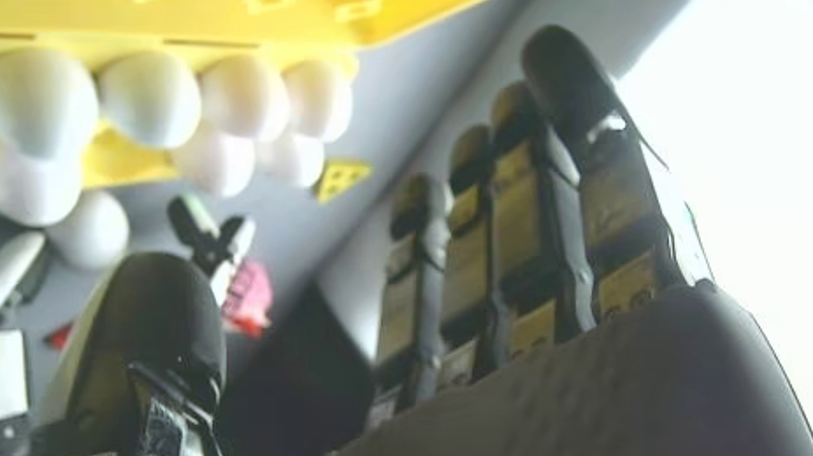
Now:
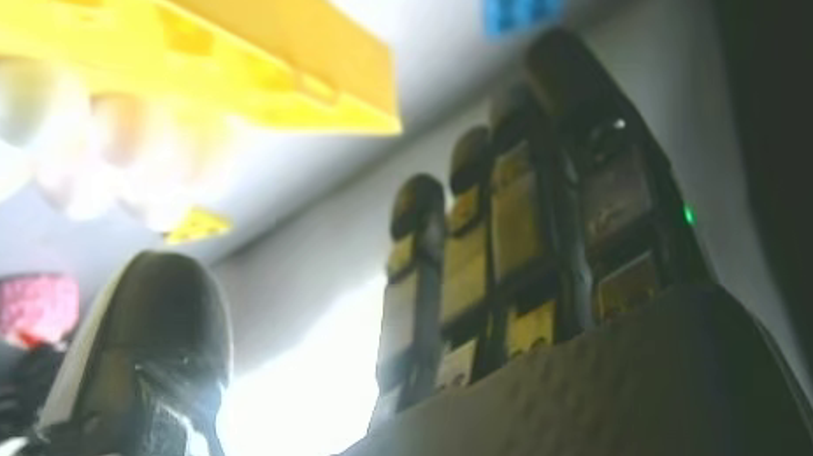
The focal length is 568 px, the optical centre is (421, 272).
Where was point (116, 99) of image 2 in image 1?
[220, 67]
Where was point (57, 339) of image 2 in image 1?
[261, 317]
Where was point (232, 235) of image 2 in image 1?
[375, 176]
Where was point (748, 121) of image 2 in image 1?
out of view
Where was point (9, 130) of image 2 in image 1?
[142, 132]
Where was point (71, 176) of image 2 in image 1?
[210, 158]
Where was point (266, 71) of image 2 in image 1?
out of view
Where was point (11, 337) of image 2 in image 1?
[222, 321]
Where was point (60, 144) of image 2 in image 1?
[187, 128]
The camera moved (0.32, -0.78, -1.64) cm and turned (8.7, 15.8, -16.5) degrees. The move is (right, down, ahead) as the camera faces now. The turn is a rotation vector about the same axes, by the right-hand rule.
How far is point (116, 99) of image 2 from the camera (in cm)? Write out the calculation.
Match in image 1: (220, 67)
Lens distortion: small
Without the rotation = (220, 67) rotated by (-8.7, -15.8, 16.5) degrees = (103, 65)
Disparity in y = 65 - 99 = -34 px
Pixels from centre = 65 - 272 = -207 px
Depth = (focal length * move down - pixels from centre * move ahead) / disparity = (568 * (-0.78) - (-207) * (-1.64)) / (-34) = (-443.04 - 339.48) / (-34) = -782.52 / (-34) = 23.0 cm
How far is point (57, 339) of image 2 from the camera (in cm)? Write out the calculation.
Match in image 1: (261, 317)
Lens distortion: small
Without the rotation = (261, 317) rotated by (-8.7, -15.8, 16.5) degrees = (48, 337)
Disparity in x = 48 - 57 = -9 px, too small to triangulate
Depth ~ 44.3 cm
